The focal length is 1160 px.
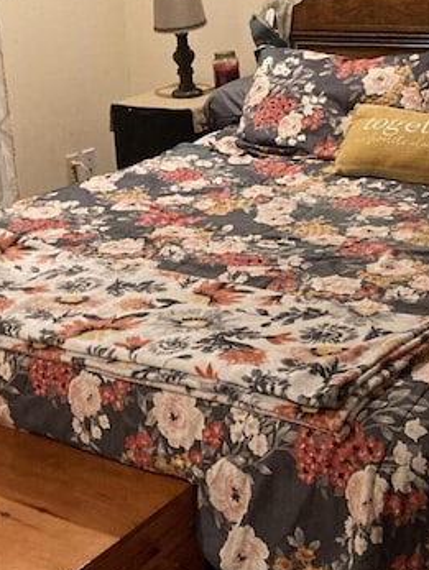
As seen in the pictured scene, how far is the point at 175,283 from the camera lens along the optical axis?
2595mm

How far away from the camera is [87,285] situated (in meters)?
2.61

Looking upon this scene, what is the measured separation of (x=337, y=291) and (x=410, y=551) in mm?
715

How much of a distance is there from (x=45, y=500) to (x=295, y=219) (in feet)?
3.98

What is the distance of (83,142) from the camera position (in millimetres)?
4676

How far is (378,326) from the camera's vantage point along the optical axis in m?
2.26

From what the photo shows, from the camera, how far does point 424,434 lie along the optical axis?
194 cm

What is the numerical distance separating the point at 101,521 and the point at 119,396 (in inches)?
10.4

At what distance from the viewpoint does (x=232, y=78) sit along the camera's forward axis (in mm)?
4370

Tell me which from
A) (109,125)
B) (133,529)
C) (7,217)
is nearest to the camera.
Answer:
(133,529)

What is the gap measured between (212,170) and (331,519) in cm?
174

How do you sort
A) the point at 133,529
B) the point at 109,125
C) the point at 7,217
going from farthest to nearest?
the point at 109,125
the point at 7,217
the point at 133,529

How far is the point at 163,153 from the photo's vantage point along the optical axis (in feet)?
12.7

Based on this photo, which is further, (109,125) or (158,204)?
(109,125)

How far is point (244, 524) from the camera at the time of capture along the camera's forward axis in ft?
6.90

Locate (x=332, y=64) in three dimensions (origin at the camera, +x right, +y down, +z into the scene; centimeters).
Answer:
(39, -72, 374)

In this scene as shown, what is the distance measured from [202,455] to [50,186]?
2630 mm

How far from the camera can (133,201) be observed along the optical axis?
10.8ft

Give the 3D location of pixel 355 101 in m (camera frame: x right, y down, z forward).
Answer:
(0.44, -0.58, 3.63)

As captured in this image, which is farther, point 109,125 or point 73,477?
point 109,125

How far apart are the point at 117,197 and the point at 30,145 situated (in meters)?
1.24

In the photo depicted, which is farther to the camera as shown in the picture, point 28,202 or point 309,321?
point 28,202

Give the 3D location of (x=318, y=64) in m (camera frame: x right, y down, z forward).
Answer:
(0.34, -0.72, 3.76)
